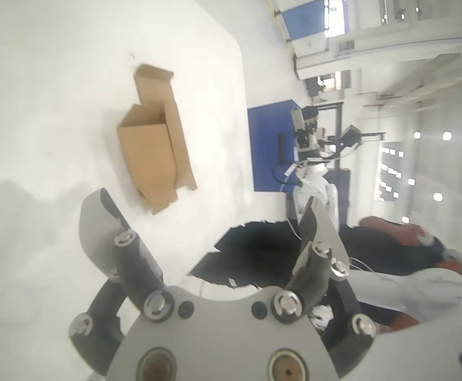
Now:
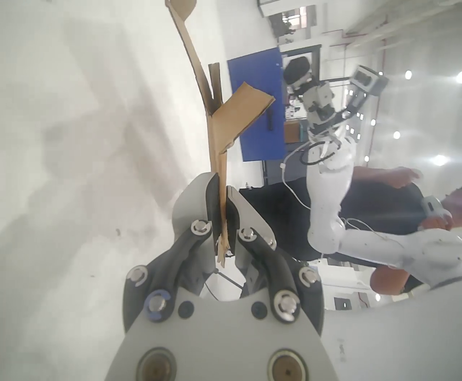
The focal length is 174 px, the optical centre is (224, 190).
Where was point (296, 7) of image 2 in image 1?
[332, 71]
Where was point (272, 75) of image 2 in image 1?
[285, 122]
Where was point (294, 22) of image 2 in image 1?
[329, 85]
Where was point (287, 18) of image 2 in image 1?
[322, 81]
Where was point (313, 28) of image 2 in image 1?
[347, 90]
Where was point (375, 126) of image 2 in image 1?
[415, 186]
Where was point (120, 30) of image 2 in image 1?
[167, 82]
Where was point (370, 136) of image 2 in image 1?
[409, 195]
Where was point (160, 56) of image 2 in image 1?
[190, 99]
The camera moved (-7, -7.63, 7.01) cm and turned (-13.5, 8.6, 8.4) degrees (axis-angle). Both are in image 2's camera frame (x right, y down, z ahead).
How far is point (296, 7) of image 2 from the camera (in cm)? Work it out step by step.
Same point in image 1: (332, 71)
Lens distortion: too large to triangulate
Depth ≈ 427.4 cm
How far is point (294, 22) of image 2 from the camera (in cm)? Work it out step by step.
Same point in image 1: (329, 85)
Lens distortion: too large to triangulate
Depth ≈ 510.1 cm
